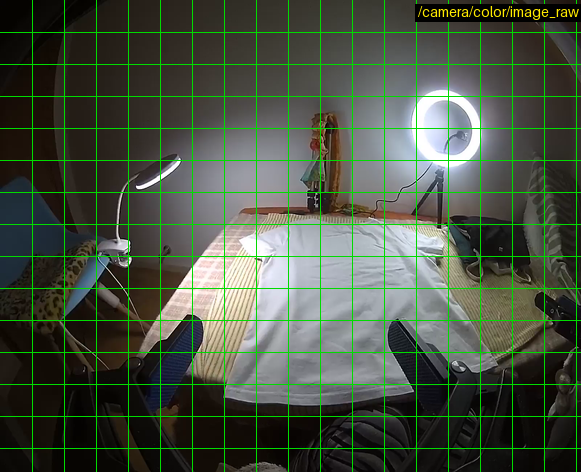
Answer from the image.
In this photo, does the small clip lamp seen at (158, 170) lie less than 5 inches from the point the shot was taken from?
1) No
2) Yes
1) No
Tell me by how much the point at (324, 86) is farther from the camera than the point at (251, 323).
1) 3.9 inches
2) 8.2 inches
2) 8.2 inches
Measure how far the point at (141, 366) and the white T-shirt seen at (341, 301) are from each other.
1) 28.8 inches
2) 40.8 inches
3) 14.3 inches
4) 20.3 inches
3) 14.3 inches
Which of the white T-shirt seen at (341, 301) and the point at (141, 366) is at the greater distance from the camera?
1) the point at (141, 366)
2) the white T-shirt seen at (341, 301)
2) the white T-shirt seen at (341, 301)
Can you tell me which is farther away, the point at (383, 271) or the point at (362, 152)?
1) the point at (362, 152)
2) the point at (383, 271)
1) the point at (362, 152)
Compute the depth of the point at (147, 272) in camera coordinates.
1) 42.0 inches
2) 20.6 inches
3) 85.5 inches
1) 42.0 inches
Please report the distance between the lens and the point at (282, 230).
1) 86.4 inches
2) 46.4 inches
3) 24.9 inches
3) 24.9 inches
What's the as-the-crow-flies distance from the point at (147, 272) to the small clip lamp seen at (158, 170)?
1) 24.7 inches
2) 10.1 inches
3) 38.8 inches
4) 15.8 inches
3) 38.8 inches
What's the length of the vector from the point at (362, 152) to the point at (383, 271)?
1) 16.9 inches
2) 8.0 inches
1) 16.9 inches
